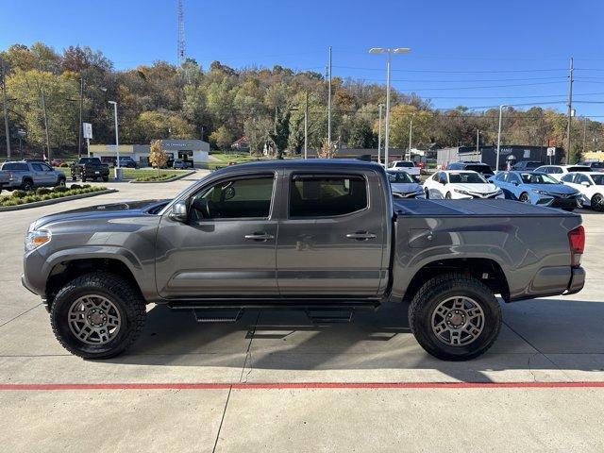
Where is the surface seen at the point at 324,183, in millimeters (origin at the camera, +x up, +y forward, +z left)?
(407, 4254, -210)

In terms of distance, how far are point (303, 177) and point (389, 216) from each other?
88 cm

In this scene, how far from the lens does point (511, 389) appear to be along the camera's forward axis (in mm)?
3697

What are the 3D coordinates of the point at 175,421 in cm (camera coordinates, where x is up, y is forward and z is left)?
(-141, 325, 92)

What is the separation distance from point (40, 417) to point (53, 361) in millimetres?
1047

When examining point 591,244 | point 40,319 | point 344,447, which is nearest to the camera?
point 344,447

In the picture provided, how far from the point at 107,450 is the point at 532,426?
9.56 feet

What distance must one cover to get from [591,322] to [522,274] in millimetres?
1882

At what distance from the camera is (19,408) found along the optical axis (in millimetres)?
3449

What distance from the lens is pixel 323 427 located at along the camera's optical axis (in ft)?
10.4

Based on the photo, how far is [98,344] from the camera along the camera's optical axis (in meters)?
4.25

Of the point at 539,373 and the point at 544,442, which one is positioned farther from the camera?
the point at 539,373

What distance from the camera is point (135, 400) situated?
3547 mm

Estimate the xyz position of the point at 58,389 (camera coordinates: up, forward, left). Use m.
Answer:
(-1.35, 3.73, 2.03)

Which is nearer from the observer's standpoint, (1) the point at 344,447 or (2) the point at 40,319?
(1) the point at 344,447

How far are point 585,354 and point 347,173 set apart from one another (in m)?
2.93

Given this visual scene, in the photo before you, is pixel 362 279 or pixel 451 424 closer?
pixel 451 424

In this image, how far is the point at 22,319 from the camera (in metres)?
5.41

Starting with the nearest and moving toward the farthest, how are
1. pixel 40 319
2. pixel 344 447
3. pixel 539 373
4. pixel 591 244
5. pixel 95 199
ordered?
pixel 344 447 < pixel 539 373 < pixel 40 319 < pixel 591 244 < pixel 95 199

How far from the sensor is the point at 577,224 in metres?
4.16

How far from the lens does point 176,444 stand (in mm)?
2992

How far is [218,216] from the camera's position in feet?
14.1

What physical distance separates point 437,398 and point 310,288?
141cm
